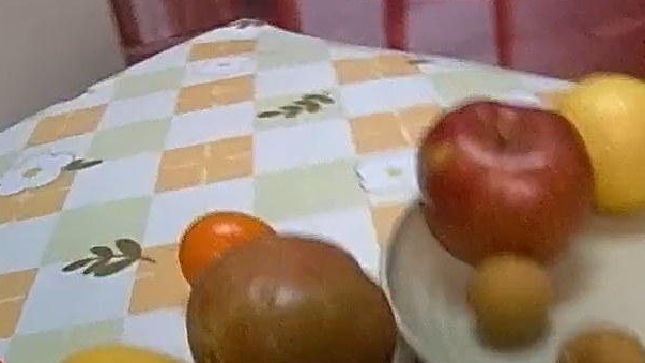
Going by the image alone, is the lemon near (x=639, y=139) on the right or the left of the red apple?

right

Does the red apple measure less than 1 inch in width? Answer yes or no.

no

